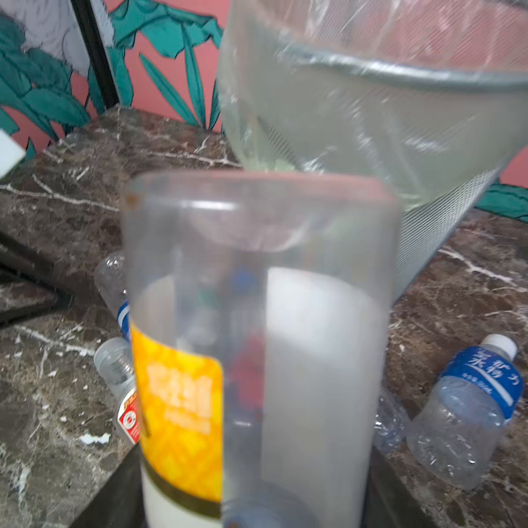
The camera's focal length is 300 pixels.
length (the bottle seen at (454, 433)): 165 mm
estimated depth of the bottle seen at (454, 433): 259 mm
